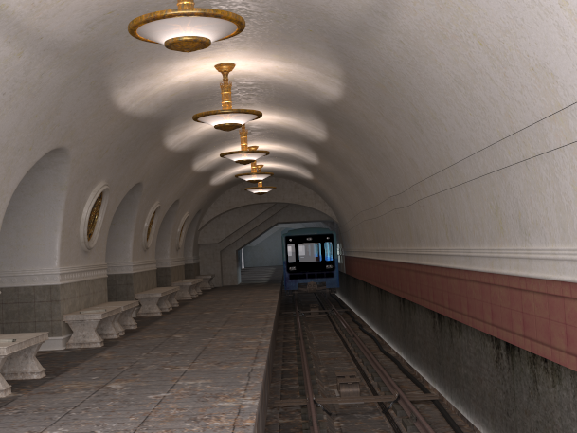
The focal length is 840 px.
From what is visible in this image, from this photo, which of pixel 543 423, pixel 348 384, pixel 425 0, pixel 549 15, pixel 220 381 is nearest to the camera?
pixel 549 15

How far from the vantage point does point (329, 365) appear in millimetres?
17757

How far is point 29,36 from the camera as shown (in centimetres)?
780

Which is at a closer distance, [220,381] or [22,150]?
[220,381]

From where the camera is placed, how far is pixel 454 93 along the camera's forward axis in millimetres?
8101

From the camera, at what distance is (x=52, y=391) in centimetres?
850

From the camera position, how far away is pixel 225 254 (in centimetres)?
3356

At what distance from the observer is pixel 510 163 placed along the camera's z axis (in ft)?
24.7

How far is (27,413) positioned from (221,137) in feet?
40.1

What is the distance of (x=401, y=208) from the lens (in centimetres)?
1482

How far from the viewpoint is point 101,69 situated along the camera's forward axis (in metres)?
10.0

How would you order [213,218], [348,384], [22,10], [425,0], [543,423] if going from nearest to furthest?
1. [425,0]
2. [22,10]
3. [543,423]
4. [348,384]
5. [213,218]

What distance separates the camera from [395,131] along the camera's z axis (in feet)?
38.2

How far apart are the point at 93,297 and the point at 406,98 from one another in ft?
24.3

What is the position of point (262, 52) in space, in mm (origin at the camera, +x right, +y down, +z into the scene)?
(-343, -2193, 11188)

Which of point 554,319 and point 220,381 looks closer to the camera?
point 554,319

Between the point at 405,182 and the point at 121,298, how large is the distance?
7994 mm

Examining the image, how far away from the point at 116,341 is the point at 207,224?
18.5 meters

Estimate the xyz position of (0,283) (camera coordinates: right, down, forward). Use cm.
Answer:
(-437, 102, 1253)

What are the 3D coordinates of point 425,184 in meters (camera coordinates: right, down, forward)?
(1.89, -0.45, 11.75)

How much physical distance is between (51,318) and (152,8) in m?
5.71

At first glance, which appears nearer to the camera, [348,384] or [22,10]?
[22,10]

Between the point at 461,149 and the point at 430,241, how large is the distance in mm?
3710
